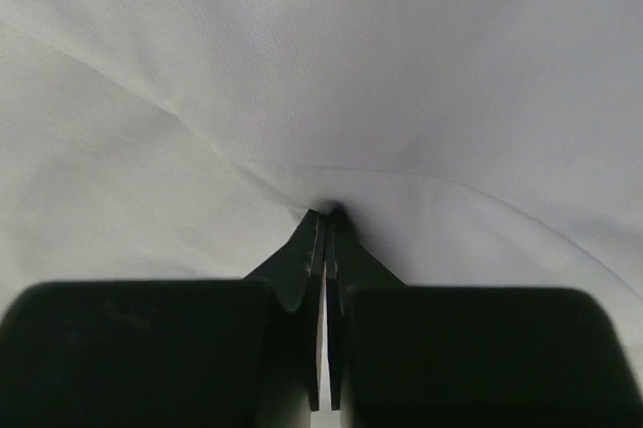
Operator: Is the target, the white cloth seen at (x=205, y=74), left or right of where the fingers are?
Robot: left
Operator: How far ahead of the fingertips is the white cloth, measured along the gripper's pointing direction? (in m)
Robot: ~0.020 m
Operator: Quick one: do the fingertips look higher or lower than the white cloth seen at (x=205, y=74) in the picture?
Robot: lower
